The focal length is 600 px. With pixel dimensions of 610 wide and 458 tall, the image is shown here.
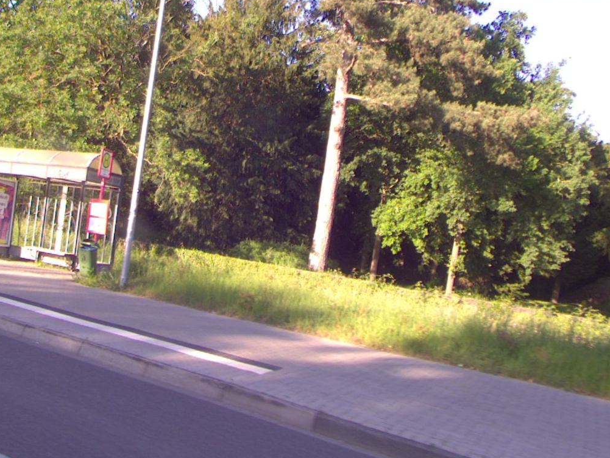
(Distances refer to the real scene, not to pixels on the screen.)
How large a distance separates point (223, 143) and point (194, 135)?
193cm

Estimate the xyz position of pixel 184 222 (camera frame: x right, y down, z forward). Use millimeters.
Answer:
(-8002, -396, 39160)

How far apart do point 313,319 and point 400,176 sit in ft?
96.3

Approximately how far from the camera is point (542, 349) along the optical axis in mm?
10069

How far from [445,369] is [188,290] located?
5208mm

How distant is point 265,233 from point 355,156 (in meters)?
8.96

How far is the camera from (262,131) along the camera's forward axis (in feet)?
135

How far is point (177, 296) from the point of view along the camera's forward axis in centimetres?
1192

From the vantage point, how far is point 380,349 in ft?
33.7

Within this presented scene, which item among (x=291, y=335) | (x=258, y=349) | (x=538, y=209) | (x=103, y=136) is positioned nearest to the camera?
(x=258, y=349)

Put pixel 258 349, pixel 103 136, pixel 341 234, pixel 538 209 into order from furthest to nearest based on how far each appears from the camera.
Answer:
pixel 341 234 > pixel 538 209 > pixel 103 136 > pixel 258 349

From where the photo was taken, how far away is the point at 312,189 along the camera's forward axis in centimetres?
4126

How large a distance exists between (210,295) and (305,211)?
29506 mm

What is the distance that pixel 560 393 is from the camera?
8.95 metres

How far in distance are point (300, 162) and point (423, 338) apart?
31880 mm

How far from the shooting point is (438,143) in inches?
1605

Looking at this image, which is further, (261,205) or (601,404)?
(261,205)

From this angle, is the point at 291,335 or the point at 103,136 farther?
the point at 103,136

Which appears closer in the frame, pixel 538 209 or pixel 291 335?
pixel 291 335

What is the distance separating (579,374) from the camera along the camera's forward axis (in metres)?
9.42

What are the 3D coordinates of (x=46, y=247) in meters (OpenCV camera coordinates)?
(-7.77, 0.53, 17.14)

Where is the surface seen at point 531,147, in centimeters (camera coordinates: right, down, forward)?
(1066, -376, 3128)

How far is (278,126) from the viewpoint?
135 feet
